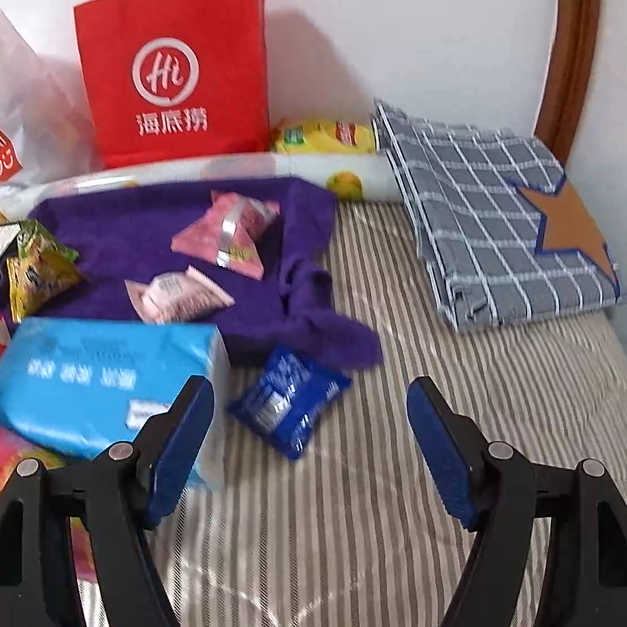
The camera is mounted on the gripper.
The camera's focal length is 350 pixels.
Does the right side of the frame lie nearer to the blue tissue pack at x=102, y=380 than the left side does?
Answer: No.
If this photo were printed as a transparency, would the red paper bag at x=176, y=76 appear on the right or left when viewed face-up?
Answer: Left.
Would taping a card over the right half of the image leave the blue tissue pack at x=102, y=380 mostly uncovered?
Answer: Yes.
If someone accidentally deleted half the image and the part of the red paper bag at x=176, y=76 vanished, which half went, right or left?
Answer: Left.
